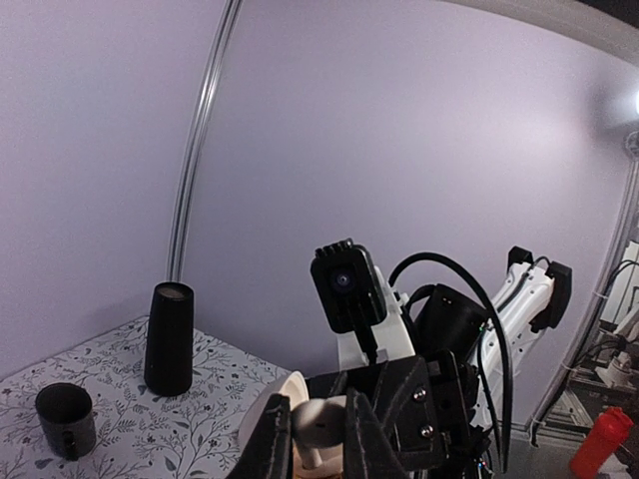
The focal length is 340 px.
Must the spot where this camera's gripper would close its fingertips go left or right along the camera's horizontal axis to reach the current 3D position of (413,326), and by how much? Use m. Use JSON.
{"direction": "right", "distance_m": 0.079}

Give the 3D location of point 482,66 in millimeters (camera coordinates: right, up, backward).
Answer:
(354, 360, -608)

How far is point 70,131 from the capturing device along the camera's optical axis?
1.564 feet

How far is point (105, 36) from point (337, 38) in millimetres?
497

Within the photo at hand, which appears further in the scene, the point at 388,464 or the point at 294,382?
the point at 294,382

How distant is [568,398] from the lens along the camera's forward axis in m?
0.81

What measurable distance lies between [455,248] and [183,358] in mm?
580

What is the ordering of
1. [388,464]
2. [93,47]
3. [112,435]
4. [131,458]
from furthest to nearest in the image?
[93,47]
[112,435]
[131,458]
[388,464]

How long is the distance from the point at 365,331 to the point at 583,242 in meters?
0.67

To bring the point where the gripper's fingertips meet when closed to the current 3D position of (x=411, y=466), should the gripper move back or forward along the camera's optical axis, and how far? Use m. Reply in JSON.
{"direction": "forward", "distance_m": 0.041}

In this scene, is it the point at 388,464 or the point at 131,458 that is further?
the point at 131,458

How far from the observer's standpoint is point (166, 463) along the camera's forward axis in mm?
410

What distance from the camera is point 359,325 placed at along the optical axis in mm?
196

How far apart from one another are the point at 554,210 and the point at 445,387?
0.61 m

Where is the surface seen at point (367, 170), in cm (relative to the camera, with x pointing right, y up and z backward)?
(10.9, 13.8, -71.0)

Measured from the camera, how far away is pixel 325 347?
30.84 inches

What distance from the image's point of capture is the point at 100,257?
2.063 ft

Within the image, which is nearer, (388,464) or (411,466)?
(388,464)

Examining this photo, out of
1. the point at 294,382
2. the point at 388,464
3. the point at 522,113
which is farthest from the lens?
the point at 522,113

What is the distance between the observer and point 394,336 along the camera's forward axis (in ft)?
0.69

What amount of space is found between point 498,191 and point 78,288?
0.89 metres

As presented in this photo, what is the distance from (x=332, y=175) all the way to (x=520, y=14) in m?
0.58

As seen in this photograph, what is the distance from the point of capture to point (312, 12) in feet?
2.30

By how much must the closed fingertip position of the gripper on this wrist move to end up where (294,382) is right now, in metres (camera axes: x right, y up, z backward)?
(-0.010, -0.009, -0.038)

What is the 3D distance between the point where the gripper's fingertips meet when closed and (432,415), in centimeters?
10.2

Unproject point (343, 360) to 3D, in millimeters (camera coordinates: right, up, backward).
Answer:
(18, -85, -220)

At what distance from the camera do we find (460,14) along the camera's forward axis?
604 mm
